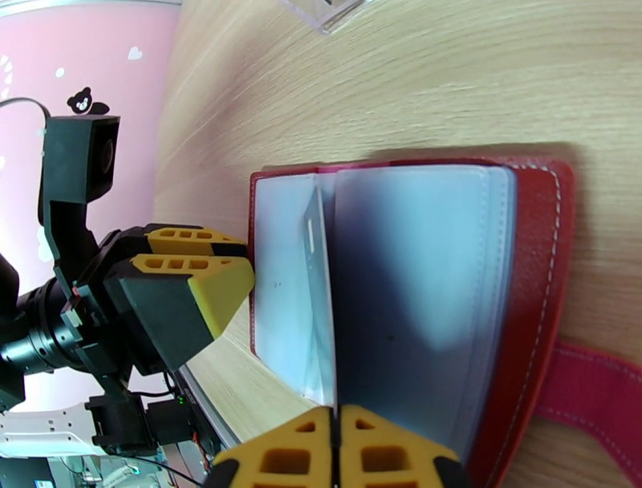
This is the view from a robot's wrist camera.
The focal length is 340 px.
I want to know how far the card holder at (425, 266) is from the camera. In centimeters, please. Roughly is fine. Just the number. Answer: 9
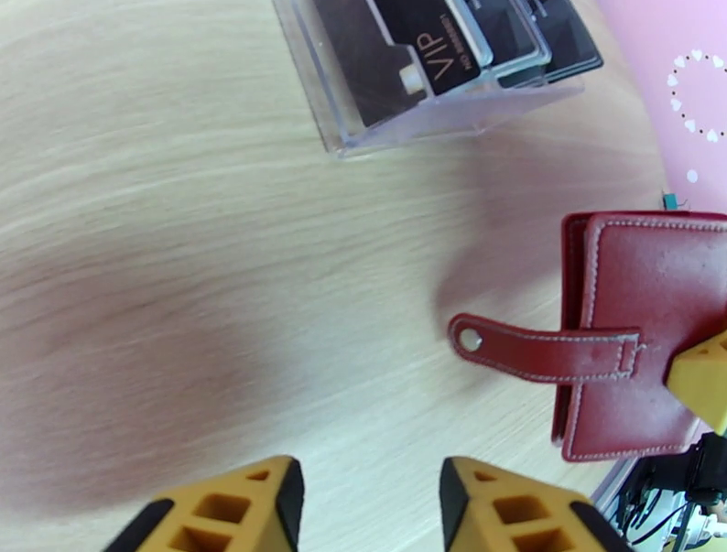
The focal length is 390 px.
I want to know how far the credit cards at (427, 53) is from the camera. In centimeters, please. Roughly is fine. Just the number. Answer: 12
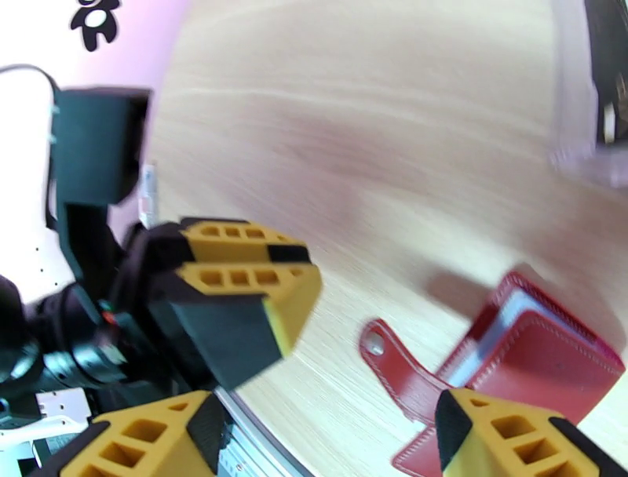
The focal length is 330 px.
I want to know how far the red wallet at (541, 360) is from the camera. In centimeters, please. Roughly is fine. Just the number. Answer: 12
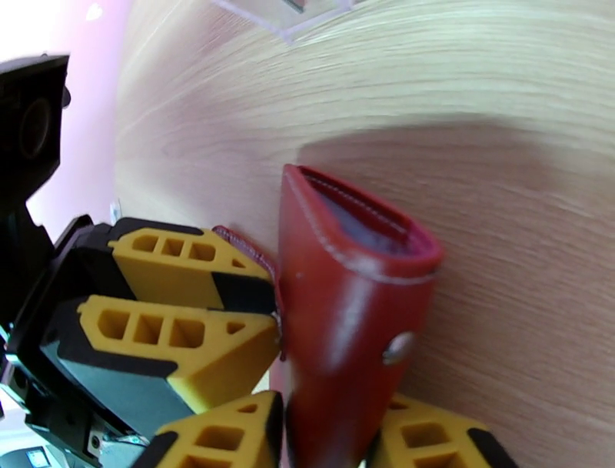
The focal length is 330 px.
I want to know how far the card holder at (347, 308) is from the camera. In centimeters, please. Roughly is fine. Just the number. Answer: 5
